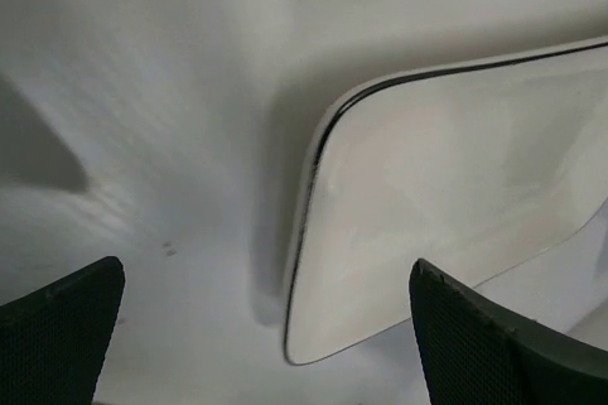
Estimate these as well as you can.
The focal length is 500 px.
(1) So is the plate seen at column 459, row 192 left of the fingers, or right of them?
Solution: right
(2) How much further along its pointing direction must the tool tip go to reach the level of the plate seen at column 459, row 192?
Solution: approximately 10.1 cm
